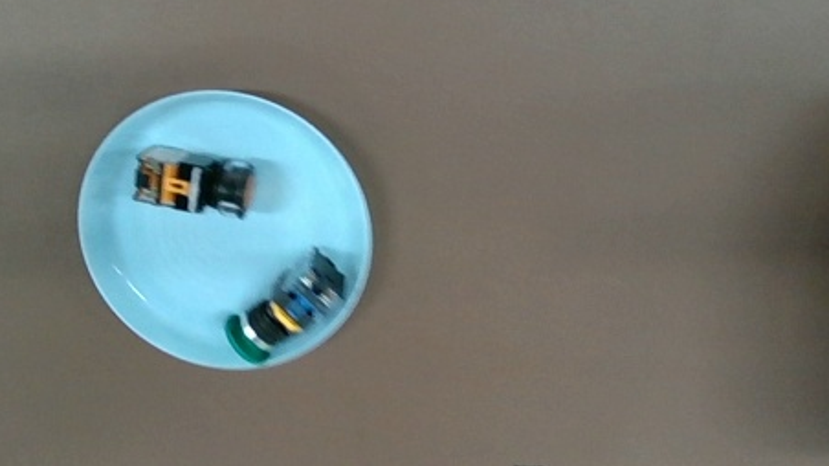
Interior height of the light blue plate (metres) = 0.015 m
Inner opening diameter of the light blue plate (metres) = 0.177 m
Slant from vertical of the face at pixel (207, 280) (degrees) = 89°
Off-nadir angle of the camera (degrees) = 19°
